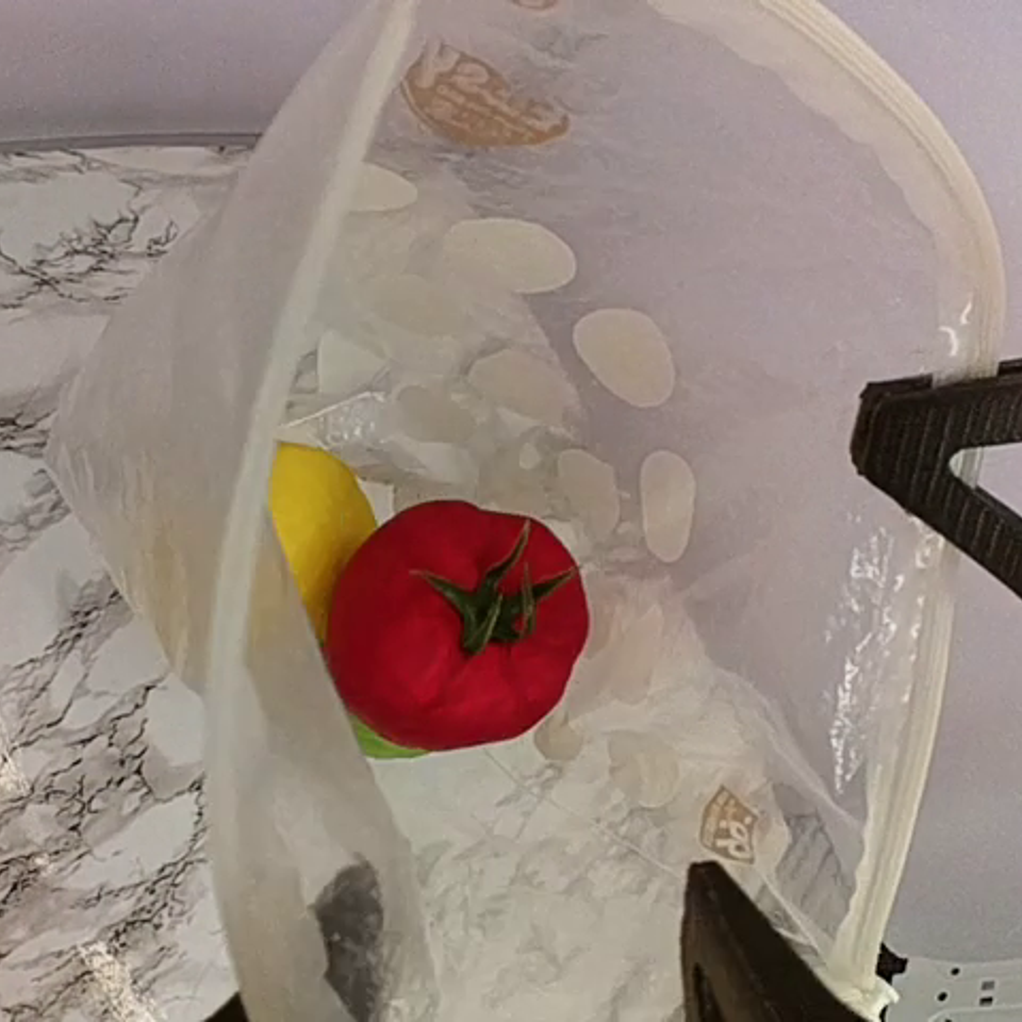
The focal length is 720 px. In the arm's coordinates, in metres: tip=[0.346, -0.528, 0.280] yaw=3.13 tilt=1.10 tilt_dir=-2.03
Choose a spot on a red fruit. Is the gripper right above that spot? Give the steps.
Red fruit: pixel (458, 624)
Where the gripper would land: (157, 862)
Offset right in the image ≈ 0.041 m
Offset up in the image ≈ 0.076 m
Image right, in the arm's axes = (cos(yaw), sin(yaw)) = (cos(3.13), sin(3.13)) = (-1.000, 0.012)
Image up, in the arm's axes = (-sin(yaw), cos(yaw)) = (-0.012, -1.000)
Move = offset right × image right + offset up × image up = 0.041 × (-1.000, 0.012) + 0.076 × (-0.012, -1.000) = (-0.042, -0.076) m
Goal = tip + move = (0.346, -0.528) + (-0.042, -0.076) = (0.304, -0.604) m
Length of the move = √((-0.042)² + (-0.076)²) = 0.087 m
Lined up (within 0.02 m)? 0.087 ≥ 0.02, so no
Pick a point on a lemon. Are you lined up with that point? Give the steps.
Lemon: pixel (311, 522)
Where the gripper would land: (157, 862)
Offset right in the image ≈ 0.003 m
Offset up in the image ≈ 0.109 m
Image right, in the arm's axes = (cos(yaw), sin(yaw)) = (cos(3.13), sin(3.13)) = (-1.000, 0.012)
Image up, in the arm's axes = (-sin(yaw), cos(yaw)) = (-0.012, -1.000)
Move = offset right × image right + offset up × image up = 0.003 × (-1.000, 0.012) + 0.109 × (-0.012, -1.000) = (-0.004, -0.109) m
Goal = tip + move = (0.346, -0.528) + (-0.004, -0.109) = (0.342, -0.637) m
Length of the move = √((-0.004)² + (-0.109)²) = 0.109 m
Lined up (within 0.02 m)? 0.109 ≥ 0.02, so no
